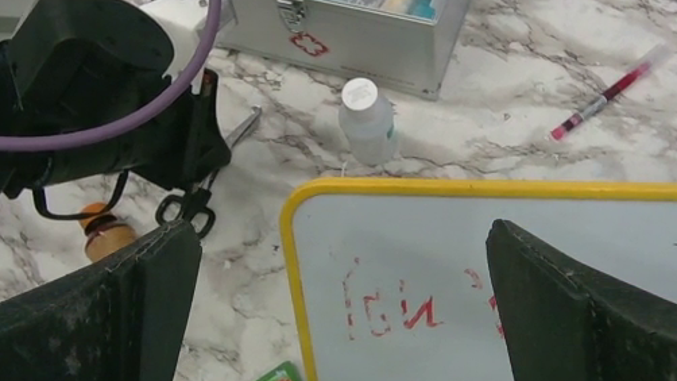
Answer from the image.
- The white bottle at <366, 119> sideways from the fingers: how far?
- 1.2 cm to the right
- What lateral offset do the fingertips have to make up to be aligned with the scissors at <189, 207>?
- 15.4 cm to the left
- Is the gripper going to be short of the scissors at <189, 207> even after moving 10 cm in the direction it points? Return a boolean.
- true
